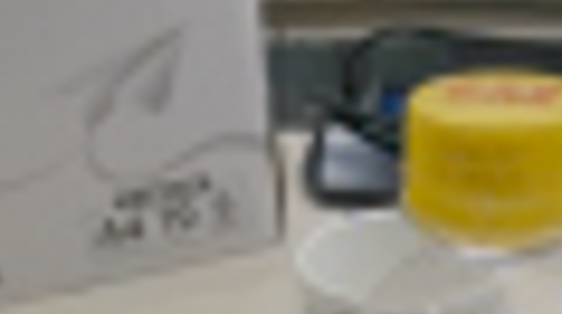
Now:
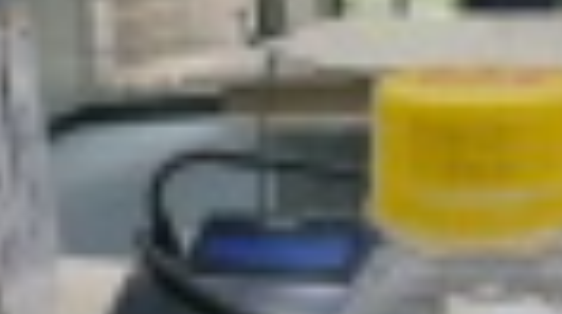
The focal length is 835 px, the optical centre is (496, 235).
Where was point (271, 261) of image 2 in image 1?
hidden
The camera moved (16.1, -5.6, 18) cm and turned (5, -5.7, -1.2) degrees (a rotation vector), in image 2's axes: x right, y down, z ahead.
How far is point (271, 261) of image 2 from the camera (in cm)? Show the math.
In image 1: hidden, so can't triangulate
Estimated depth ≈ 49.1 cm
